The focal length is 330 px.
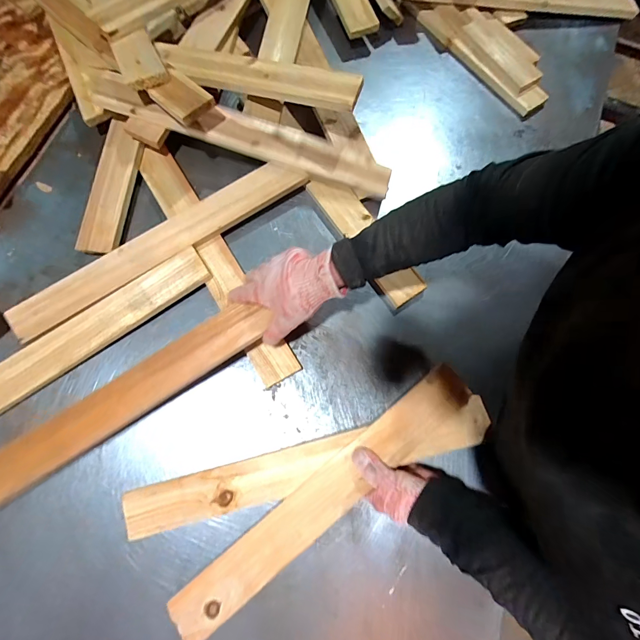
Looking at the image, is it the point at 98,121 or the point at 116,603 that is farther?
the point at 98,121

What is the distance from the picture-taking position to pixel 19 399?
18.30 inches

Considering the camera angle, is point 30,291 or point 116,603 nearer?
point 116,603

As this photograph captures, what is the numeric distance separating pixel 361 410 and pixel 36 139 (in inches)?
27.97

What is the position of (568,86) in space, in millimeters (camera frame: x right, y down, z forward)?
(489, -459, 656)

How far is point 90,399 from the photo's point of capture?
438 mm

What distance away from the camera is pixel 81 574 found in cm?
44.0

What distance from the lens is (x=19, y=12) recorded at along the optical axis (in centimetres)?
63.0

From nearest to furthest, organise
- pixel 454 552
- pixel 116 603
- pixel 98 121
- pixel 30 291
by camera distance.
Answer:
1. pixel 454 552
2. pixel 116 603
3. pixel 30 291
4. pixel 98 121

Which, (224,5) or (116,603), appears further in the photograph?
(224,5)

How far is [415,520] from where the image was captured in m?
0.377

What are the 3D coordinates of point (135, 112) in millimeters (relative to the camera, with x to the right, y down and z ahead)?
(-295, -331, 532)

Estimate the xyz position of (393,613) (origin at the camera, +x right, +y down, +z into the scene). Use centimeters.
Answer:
(9.7, 38.7, 44.0)

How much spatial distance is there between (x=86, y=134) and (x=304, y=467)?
67.0 centimetres

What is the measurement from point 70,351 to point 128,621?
360 millimetres

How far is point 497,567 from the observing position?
12.89 inches

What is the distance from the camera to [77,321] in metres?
0.484

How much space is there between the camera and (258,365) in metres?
0.494

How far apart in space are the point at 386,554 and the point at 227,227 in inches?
20.96

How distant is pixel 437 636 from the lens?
1.427 ft

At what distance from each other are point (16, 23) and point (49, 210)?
1.329 ft

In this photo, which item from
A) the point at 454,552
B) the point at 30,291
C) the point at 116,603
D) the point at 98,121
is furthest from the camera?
the point at 98,121

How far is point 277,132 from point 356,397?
441 mm
